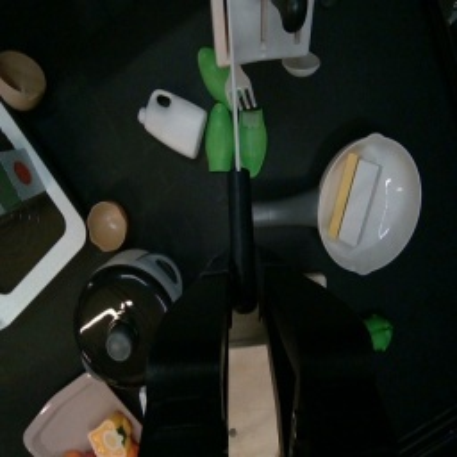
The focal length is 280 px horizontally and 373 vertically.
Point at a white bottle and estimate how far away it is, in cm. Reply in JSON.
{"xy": [175, 122], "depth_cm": 28.9}
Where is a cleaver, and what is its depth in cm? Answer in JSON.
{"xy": [243, 236], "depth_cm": 12.4}
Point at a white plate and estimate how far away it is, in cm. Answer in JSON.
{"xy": [372, 197], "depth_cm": 30.7}
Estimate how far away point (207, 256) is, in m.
0.348
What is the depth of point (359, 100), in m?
0.312
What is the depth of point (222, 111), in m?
0.304
